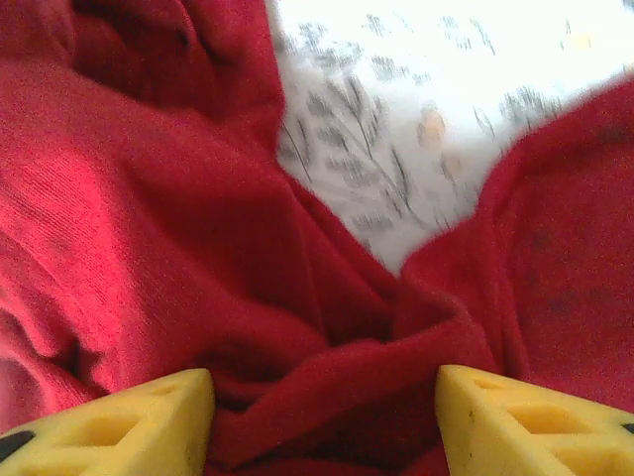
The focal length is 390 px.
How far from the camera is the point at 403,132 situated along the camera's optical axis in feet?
0.58

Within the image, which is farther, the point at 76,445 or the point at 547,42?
the point at 547,42

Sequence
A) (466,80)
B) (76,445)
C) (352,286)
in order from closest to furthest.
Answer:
(76,445) → (352,286) → (466,80)

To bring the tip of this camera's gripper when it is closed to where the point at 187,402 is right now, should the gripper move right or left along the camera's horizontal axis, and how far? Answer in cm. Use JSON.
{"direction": "left", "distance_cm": 2.8}

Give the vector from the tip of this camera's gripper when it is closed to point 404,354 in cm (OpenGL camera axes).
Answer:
(2.0, 0.7, -0.1)

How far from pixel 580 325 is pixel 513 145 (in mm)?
75

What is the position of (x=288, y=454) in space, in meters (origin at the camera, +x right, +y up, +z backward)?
(-0.008, -0.056, -0.099)

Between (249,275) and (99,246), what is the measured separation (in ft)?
0.14

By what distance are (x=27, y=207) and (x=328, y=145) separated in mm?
123

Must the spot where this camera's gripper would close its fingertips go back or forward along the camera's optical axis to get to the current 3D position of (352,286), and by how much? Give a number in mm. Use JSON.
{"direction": "forward", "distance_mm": 51}

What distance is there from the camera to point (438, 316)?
0.11 metres

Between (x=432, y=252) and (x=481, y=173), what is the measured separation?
0.163 feet

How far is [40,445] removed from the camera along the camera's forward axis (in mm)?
61

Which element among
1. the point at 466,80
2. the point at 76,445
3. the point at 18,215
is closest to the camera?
the point at 76,445

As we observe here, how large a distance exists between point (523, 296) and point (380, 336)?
54 mm

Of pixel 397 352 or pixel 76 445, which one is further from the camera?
pixel 397 352

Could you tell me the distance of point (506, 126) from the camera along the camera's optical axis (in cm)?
16.6

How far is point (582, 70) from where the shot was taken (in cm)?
16.0

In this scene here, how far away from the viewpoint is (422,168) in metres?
0.17

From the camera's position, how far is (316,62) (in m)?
0.19

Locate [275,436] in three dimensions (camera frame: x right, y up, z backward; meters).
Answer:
(-0.010, -0.046, -0.089)

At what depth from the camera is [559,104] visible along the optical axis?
162 mm

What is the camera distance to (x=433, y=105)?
17.3 centimetres

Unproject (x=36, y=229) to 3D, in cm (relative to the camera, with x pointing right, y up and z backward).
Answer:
(-6.9, 0.2, -9.4)

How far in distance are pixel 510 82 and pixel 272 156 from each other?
0.11m

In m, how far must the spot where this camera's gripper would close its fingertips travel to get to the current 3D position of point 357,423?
0.02

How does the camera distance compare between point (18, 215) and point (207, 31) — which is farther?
point (207, 31)
